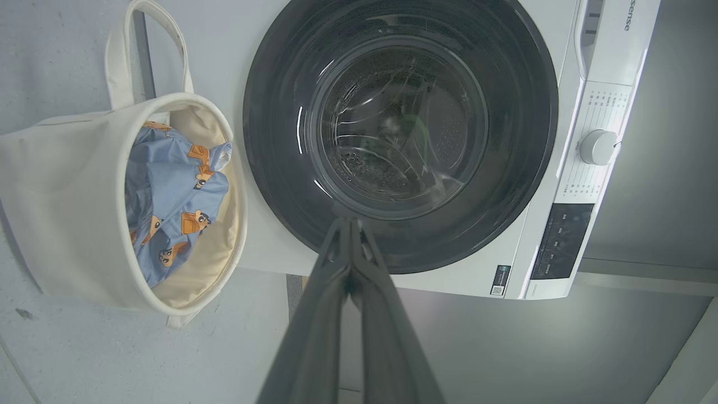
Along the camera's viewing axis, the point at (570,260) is 20.2 inches out.
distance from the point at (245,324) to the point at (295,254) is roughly 25.9 inches
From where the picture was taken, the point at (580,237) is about 19.8 inches away.
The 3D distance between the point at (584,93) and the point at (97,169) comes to 26.3 inches.
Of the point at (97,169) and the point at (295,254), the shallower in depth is the point at (97,169).
